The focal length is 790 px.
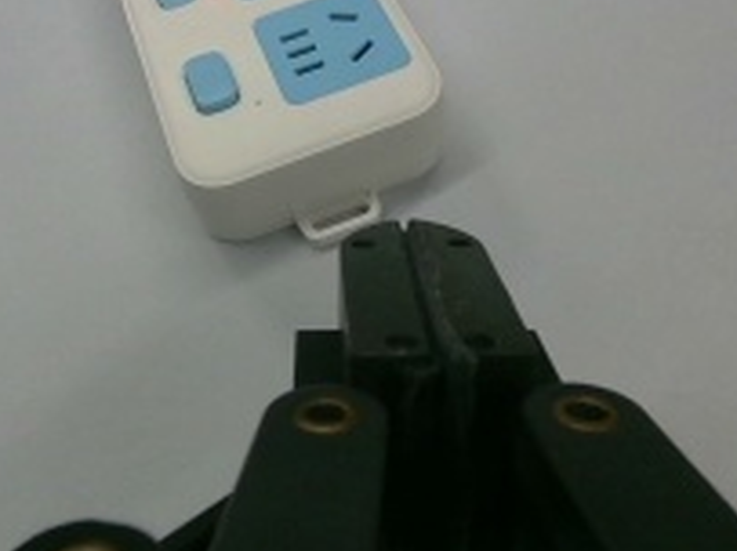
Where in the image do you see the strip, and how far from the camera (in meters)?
(266, 1), 0.214 meters

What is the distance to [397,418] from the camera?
0.258ft

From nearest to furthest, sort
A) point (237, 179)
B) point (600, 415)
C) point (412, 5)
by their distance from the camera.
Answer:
1. point (600, 415)
2. point (237, 179)
3. point (412, 5)

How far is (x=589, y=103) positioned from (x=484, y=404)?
0.170 meters

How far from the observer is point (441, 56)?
239 millimetres

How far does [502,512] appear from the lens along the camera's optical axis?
8.0 cm

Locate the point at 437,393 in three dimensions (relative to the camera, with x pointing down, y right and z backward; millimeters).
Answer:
(12, 7, -79)

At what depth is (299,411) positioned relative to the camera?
0.071 meters

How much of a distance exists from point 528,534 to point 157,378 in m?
0.139

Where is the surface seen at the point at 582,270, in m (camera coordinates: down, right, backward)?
(-0.002, 0.054, -0.202)

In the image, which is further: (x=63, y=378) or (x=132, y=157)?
(x=132, y=157)

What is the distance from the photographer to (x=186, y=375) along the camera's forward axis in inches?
7.68

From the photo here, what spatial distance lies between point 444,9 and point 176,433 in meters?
0.155

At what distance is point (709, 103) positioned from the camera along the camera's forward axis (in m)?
0.225

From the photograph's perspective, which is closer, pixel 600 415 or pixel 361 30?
pixel 600 415

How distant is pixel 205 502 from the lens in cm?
18.1

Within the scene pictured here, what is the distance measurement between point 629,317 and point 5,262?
0.545 ft

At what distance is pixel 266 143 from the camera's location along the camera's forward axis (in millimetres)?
191
